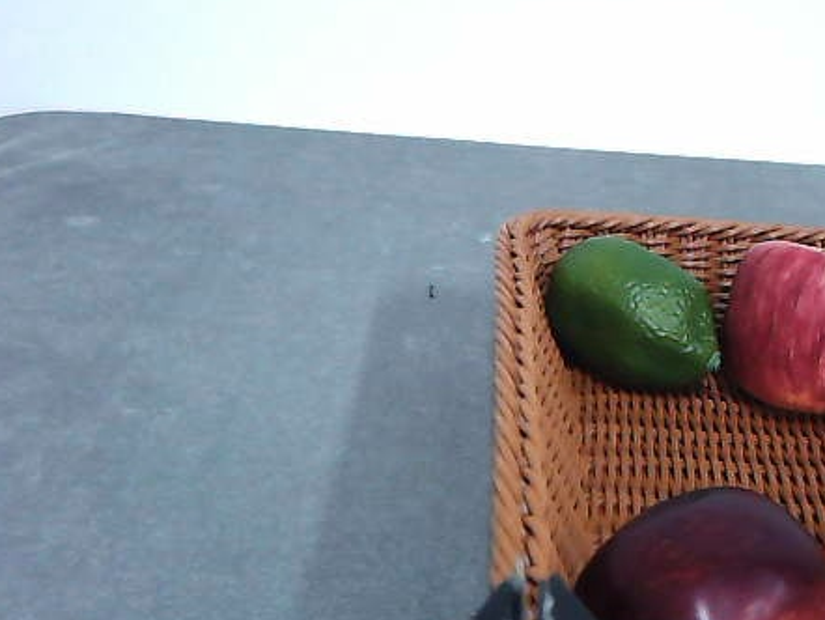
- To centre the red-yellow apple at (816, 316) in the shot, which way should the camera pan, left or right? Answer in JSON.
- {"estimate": "right"}
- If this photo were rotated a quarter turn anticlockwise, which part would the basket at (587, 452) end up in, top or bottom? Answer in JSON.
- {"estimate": "top"}
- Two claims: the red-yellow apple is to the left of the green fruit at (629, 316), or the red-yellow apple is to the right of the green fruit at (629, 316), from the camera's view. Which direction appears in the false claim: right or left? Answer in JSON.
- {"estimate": "left"}
